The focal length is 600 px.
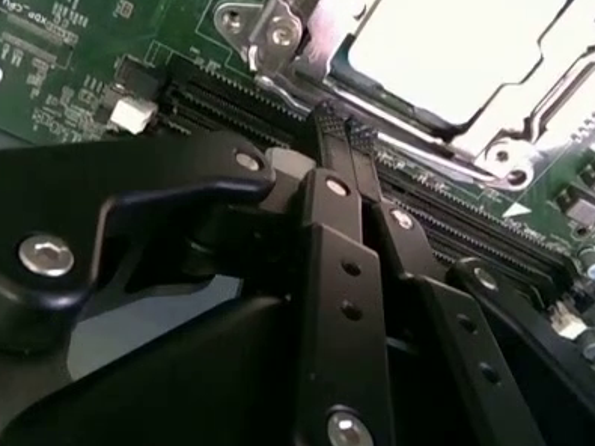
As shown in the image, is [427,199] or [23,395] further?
[427,199]

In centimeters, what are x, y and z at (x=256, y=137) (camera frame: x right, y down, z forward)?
(-1.2, -2.4, 16.8)

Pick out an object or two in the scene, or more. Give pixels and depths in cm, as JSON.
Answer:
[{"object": "cpu", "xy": [457, 18], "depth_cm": 14.1}]

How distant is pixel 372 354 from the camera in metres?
0.078

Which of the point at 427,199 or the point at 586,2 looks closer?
the point at 586,2

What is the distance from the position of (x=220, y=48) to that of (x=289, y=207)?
0.201 feet

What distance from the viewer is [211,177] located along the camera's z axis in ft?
0.335

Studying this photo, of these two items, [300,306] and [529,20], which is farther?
[529,20]

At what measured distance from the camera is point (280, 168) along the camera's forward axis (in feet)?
0.415

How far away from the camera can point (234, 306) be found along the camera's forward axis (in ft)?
0.281

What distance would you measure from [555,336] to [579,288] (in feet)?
0.277

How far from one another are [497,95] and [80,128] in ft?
0.379

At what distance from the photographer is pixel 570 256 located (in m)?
0.196

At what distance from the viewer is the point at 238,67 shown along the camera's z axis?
0.158 meters

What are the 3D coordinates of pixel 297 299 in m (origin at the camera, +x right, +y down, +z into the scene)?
(0.000, 0.011, 0.086)

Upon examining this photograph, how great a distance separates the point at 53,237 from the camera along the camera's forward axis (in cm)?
7.4

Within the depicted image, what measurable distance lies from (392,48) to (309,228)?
0.067m

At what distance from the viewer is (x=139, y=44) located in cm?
15.4
